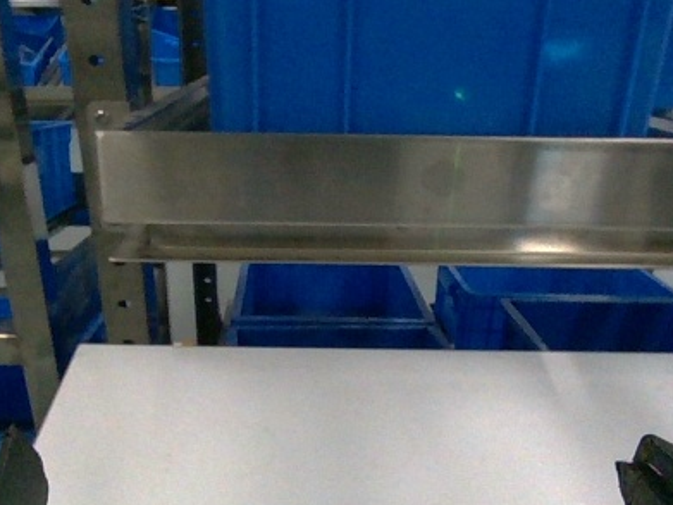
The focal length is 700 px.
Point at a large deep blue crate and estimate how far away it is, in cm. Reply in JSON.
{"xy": [493, 16], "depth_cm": 48.9}
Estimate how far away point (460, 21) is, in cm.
49.1
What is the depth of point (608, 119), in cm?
51.6
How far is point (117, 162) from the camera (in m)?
0.52
